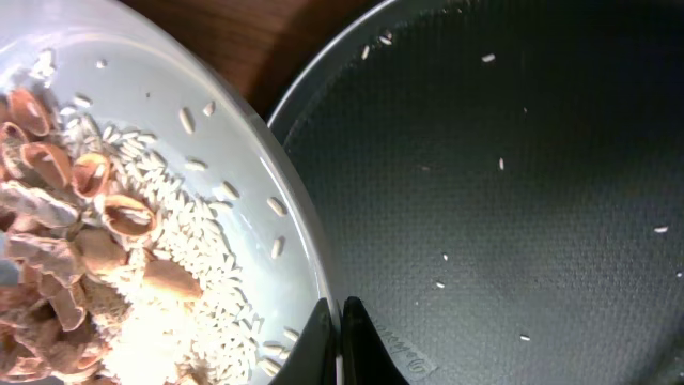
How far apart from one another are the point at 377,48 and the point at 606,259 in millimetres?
197

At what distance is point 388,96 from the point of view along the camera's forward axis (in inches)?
8.01

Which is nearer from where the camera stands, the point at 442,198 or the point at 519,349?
the point at 442,198

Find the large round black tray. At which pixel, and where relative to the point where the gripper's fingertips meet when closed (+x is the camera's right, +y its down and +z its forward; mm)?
[513,193], offset (107, -34, 119)

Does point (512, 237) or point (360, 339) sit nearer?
point (360, 339)

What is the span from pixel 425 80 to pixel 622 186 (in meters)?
0.134

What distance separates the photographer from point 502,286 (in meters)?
0.237

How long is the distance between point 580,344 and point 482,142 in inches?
6.64

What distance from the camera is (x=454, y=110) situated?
20.2cm

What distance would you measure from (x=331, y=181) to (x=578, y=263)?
0.558ft

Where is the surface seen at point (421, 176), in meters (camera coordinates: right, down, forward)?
(0.050, -0.010, 0.218)

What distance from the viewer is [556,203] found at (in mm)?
214

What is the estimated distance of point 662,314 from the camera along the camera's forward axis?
9.08 inches

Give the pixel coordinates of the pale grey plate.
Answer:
[231,160]

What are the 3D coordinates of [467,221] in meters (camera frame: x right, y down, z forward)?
(0.081, 0.018, 0.224)

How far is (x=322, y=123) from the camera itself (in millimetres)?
213

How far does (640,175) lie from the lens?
0.662 ft

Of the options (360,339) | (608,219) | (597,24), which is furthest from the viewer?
(608,219)

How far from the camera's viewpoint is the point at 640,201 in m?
0.207
